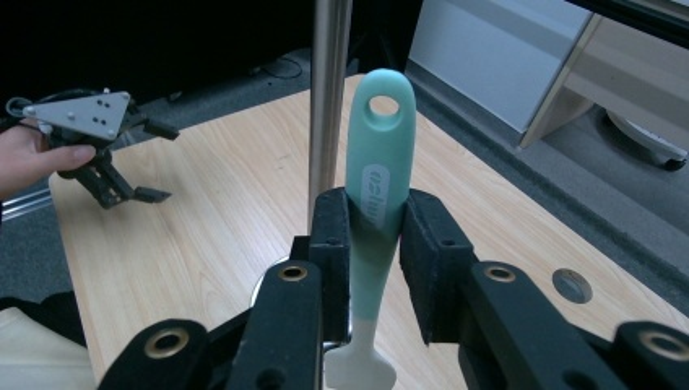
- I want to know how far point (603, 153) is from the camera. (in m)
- It's about 1.596 m away.
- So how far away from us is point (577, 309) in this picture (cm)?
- Depth: 43.3 cm.
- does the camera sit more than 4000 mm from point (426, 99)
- No
